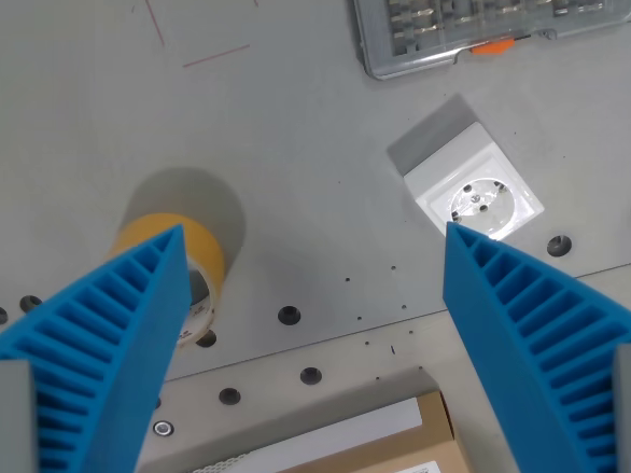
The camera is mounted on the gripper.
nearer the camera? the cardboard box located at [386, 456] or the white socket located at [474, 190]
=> the white socket
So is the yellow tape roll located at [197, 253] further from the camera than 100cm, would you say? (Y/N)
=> N
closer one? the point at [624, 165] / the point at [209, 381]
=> the point at [624, 165]
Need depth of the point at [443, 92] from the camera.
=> 43.8cm
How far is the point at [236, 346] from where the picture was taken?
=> 52.3cm
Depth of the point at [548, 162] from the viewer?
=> 46.3cm
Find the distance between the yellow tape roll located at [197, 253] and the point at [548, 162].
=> 25.4cm
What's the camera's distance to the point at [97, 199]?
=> 46.5cm
